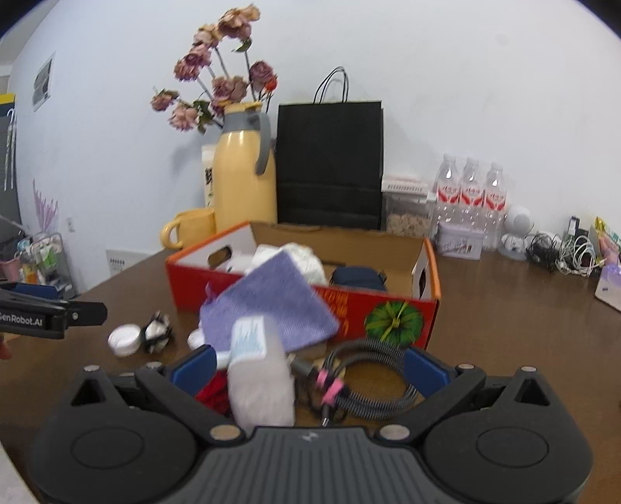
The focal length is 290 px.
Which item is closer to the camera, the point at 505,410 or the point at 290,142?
the point at 505,410

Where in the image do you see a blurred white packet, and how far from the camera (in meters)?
[258, 382], 0.181 meters

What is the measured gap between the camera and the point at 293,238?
1.706 ft

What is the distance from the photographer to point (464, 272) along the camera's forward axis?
505 mm

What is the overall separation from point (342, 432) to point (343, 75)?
791 mm

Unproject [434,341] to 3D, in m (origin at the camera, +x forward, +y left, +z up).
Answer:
(0.309, -0.143, -0.071)

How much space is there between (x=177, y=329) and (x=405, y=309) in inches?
10.42

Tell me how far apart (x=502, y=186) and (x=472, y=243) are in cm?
18.5

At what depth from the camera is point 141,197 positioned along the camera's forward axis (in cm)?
95.5

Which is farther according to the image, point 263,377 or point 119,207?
point 119,207

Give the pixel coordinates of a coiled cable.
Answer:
[365,378]

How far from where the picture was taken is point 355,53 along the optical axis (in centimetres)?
57.0

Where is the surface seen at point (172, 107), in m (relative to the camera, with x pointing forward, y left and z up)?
(0.772, 0.472, 0.587)

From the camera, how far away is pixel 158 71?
726 mm

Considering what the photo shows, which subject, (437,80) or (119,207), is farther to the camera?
(119,207)

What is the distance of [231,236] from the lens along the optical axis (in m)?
0.481

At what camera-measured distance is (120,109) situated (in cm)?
82.9

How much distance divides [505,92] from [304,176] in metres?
0.584

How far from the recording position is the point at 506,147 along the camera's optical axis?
1.811 feet
